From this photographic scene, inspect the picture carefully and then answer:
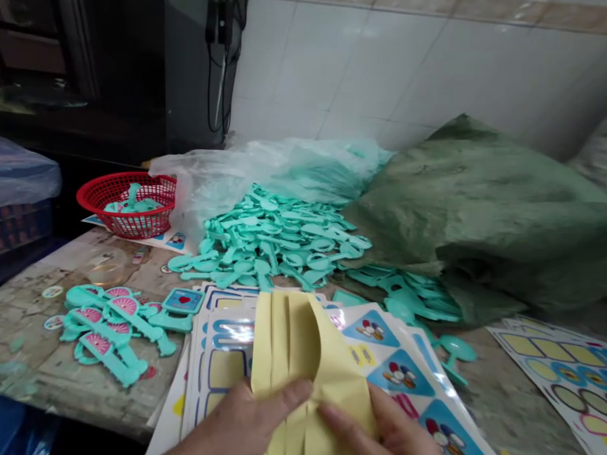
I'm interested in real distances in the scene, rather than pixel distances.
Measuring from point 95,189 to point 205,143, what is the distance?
650 mm

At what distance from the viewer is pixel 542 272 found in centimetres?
56.5

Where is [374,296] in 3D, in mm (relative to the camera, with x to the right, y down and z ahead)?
(120, 165, 504)

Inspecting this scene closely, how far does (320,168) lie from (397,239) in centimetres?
28.8

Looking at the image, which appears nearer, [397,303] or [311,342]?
[311,342]

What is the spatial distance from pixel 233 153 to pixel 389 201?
1.203 feet

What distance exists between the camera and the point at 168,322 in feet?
1.033

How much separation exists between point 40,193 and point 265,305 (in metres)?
0.582

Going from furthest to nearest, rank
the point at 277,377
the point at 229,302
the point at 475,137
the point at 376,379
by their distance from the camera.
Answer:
the point at 475,137 → the point at 229,302 → the point at 376,379 → the point at 277,377

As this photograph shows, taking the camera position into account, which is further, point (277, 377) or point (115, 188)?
point (115, 188)

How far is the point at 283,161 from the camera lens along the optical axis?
0.535m

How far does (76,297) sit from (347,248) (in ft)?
1.593

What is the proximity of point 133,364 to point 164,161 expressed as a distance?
16.26 inches

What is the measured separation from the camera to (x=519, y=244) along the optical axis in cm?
48.7

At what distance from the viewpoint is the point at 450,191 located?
0.608 m

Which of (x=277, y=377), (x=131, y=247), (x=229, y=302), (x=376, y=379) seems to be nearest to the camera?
(x=277, y=377)

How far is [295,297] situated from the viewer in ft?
0.917

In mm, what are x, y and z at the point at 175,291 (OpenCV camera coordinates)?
(-202, 137, 365)

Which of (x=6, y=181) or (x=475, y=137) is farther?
(x=475, y=137)

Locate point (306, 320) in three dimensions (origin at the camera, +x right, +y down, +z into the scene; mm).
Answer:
(0, 121, 260)

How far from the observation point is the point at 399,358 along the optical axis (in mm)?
350

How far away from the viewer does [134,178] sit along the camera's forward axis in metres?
0.456

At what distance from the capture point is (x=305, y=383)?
24.3 centimetres
